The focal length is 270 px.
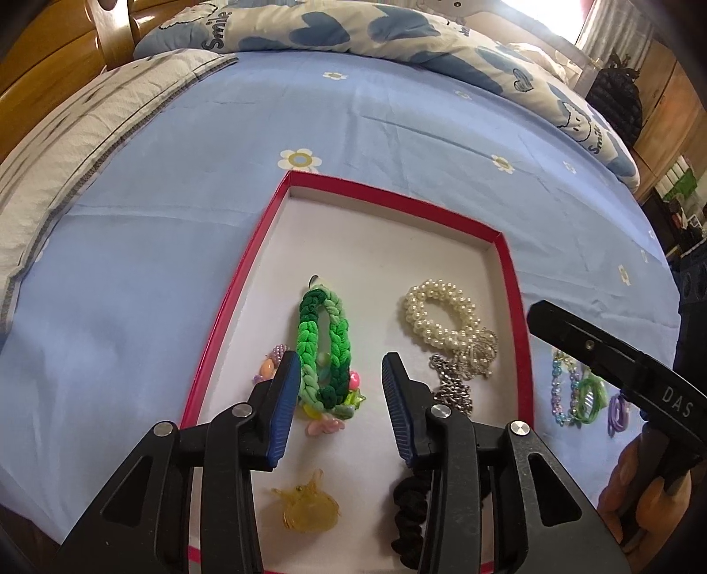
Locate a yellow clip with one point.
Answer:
[306,507]

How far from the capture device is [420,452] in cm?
6.4

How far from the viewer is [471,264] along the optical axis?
0.232 metres

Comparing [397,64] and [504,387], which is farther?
[397,64]

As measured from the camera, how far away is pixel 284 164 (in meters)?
0.256

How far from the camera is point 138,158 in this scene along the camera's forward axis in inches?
9.38

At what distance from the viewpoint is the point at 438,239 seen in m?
0.239

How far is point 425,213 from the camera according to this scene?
0.233m

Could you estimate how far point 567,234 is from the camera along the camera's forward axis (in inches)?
11.66

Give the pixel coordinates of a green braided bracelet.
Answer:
(324,348)

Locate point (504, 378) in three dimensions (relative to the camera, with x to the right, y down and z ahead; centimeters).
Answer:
(12.7, 6.8, 17.8)

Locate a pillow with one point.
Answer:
(74, 146)

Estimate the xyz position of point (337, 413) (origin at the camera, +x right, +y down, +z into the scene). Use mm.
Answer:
(-2, 66, 135)

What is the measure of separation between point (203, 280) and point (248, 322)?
2.00 inches

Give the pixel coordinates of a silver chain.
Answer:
(455, 389)

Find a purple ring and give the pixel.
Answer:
(616, 408)

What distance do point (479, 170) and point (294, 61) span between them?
0.467 m

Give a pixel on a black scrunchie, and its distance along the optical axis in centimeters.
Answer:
(410, 504), 11.3 centimeters

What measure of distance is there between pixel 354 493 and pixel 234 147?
1.109ft

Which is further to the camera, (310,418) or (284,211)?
(284,211)

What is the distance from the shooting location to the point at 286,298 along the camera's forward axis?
185 mm

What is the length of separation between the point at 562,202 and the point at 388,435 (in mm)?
468

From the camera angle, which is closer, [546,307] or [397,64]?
[546,307]
